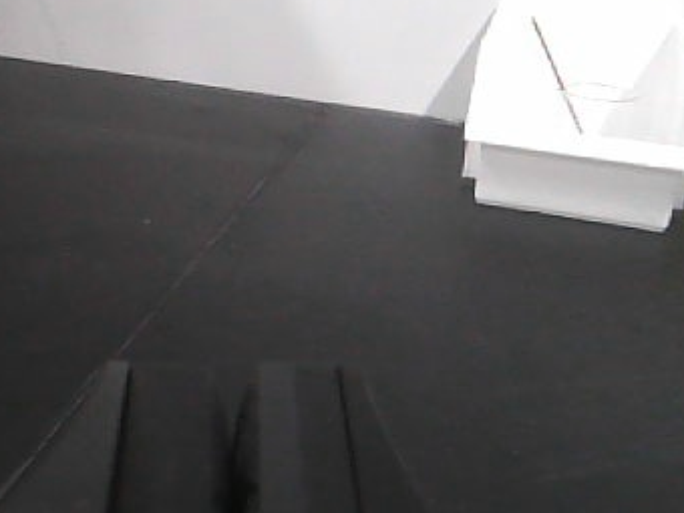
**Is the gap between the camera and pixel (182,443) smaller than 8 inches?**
yes

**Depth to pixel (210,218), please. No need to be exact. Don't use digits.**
twenty-six inches

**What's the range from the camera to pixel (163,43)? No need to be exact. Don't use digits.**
thirty-seven inches

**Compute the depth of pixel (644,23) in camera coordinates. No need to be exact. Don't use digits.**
thirty-four inches

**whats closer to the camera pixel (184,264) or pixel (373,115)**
pixel (184,264)

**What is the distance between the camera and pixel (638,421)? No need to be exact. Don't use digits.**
nineteen inches

